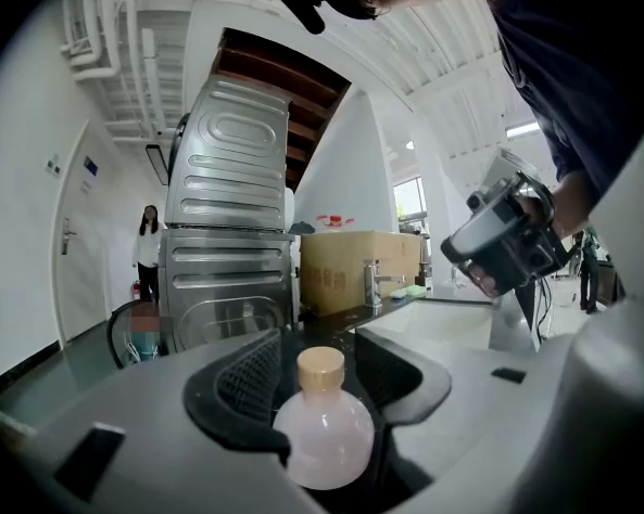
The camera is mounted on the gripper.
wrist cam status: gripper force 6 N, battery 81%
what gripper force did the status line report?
6 N

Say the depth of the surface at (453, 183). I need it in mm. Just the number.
3077

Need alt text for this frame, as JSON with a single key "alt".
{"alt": "Wide-angle wrist view of a gripper around a round bottle with a tan cap, with a sink and stacked metal appliances behind"}

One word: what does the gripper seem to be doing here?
Grasping

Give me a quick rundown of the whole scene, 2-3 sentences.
Fisheye view from a gripper with a pale round bottle between its dark fingers. Behind it are a sink with a metal faucet, a cardboard box and two stacked grey metal appliances in a white-walled room. Someone on the right holds a dark device, and a person in a white top stands near a door on the left.

